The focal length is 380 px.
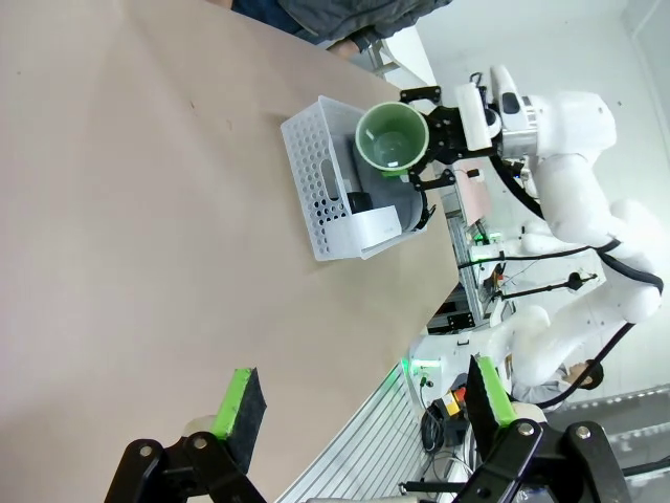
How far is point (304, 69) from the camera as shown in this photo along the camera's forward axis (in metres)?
0.566

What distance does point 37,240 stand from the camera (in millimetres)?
214

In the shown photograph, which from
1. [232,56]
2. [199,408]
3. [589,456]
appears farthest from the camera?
[232,56]

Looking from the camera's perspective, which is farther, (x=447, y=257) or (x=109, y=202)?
(x=447, y=257)

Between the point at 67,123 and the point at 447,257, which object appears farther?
the point at 447,257

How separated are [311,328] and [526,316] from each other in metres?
0.638

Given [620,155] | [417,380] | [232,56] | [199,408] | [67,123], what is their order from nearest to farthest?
[67,123], [199,408], [232,56], [417,380], [620,155]

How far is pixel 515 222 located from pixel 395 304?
2251mm

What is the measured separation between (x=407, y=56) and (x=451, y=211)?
930 millimetres

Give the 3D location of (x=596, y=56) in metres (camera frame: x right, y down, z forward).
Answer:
(1.951, -1.499, 2.063)

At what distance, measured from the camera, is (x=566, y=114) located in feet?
1.309

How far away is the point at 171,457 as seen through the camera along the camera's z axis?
91mm

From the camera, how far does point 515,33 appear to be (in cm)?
231.2

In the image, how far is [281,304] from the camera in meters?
0.431

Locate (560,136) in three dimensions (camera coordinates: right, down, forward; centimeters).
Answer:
(29.4, -15.6, 41.7)

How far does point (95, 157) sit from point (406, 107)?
36.2cm

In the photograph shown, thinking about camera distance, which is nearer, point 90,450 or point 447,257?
point 90,450

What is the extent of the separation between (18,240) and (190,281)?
0.162 metres

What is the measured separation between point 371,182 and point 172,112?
0.367 meters

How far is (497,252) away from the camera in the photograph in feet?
5.902

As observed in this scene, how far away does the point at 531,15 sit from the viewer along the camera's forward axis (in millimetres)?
2193

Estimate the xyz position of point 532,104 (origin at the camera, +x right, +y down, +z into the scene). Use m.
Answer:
(0.252, -0.195, 0.412)

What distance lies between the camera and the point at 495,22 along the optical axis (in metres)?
2.353
